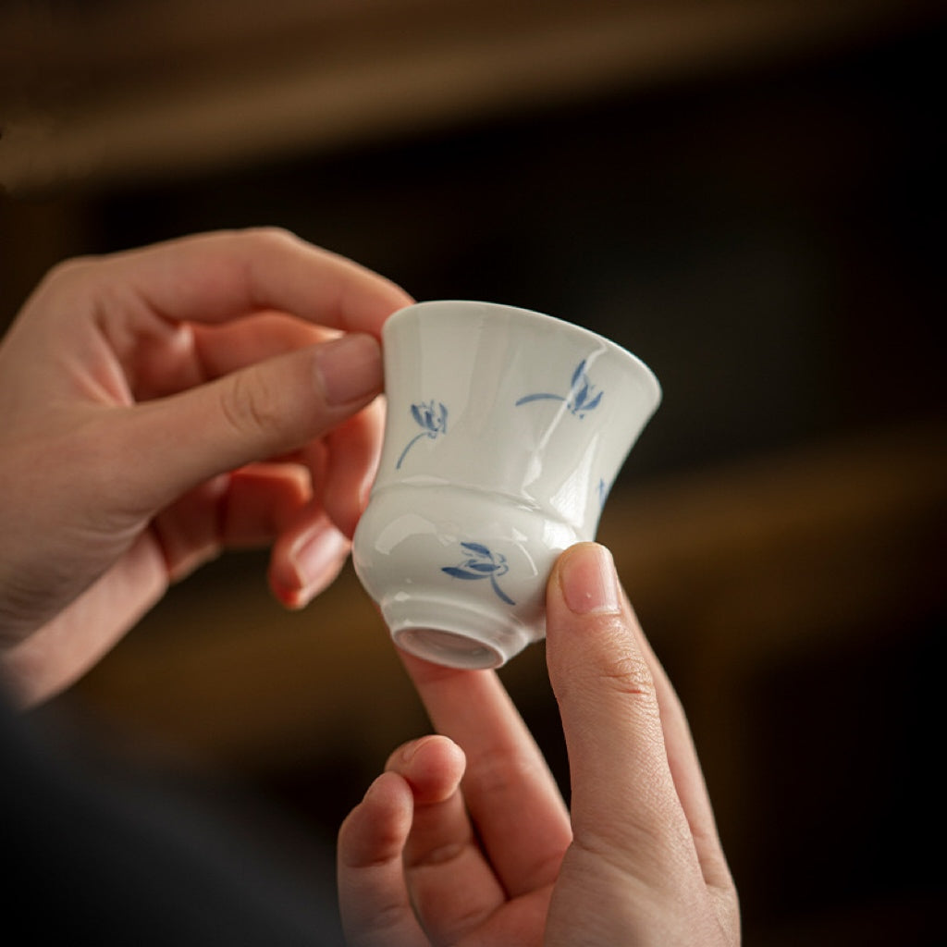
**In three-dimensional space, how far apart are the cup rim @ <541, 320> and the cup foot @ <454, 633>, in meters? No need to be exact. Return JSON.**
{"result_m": 0.06}

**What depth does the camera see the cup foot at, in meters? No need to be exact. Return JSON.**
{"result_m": 0.28}

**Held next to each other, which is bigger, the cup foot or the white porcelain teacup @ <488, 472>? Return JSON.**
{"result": "white porcelain teacup"}

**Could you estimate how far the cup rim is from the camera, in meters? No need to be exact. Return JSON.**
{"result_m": 0.27}

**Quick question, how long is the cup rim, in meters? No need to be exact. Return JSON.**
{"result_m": 0.05}

